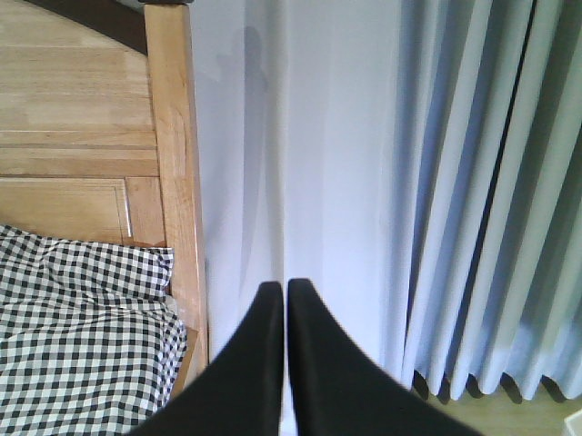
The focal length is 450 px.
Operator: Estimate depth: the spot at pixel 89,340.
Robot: The distance from the camera to the spot at pixel 89,340 is 69.8 centimetres.
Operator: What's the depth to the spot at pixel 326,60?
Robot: The spot at pixel 326,60 sits 85.2 centimetres from the camera.
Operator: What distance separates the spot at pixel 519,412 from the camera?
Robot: From the viewpoint of this photo, the spot at pixel 519,412 is 126.3 centimetres away.
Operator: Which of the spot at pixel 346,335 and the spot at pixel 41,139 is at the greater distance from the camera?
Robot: Of the spot at pixel 346,335 and the spot at pixel 41,139, the one farther from the camera is the spot at pixel 41,139.
